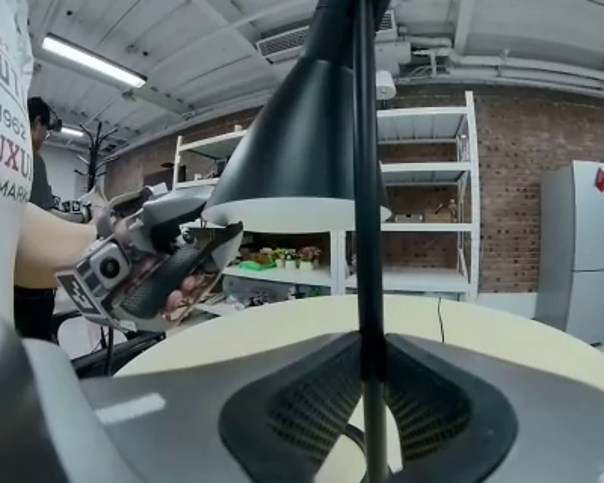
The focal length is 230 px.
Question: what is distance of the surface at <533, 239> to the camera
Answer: 139.8 cm

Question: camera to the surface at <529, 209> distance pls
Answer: 140.4 cm

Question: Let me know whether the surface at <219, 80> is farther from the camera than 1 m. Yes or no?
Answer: yes

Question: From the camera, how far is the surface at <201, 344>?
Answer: 54.5 cm

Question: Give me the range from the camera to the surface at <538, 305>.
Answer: 134.1 cm

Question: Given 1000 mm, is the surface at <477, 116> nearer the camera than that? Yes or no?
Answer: no

